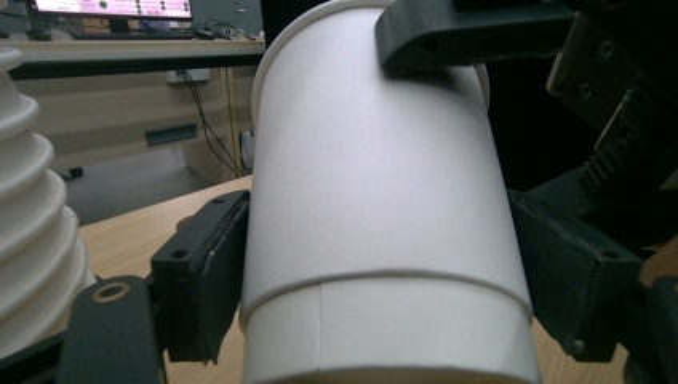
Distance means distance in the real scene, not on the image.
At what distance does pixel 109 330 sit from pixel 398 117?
0.063 metres

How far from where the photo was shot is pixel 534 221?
0.078 meters

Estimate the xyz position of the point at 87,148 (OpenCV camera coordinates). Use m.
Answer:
(-0.925, -0.163, 1.262)

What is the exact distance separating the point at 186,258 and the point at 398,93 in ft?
0.180

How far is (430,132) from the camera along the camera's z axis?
0.234 feet

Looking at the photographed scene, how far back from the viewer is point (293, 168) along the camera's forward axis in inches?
2.85

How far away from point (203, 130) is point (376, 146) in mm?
1586

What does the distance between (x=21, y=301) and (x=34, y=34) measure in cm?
151.2

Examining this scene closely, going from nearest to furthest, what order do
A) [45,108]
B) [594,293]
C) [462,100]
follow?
[594,293] → [462,100] → [45,108]

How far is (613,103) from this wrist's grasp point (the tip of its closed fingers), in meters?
0.095

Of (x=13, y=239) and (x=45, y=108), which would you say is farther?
(x=45, y=108)

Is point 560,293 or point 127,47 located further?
point 127,47

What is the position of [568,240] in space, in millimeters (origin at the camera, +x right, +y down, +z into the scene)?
(45, 9, 67)

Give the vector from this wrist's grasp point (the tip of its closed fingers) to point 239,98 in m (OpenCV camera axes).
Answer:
(-0.464, -0.433, 1.457)

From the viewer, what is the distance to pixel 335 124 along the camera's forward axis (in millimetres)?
73

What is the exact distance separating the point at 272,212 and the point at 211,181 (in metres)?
1.928

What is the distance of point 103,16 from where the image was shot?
142.9cm

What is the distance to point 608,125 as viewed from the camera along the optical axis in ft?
0.372

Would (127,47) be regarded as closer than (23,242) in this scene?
No

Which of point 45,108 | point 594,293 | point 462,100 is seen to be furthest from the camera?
point 45,108

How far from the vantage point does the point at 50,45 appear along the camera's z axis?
108.1cm

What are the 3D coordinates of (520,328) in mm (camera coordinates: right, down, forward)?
(31, 23, 58)

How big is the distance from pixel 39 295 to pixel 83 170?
237.6 centimetres

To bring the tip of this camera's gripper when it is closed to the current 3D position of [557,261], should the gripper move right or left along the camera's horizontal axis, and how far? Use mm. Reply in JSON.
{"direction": "right", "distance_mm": 35}

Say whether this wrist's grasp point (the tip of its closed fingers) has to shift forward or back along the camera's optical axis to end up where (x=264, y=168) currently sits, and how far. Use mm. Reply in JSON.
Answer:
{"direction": "back", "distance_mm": 32}

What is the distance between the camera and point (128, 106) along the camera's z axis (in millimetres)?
1295

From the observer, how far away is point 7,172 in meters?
0.080
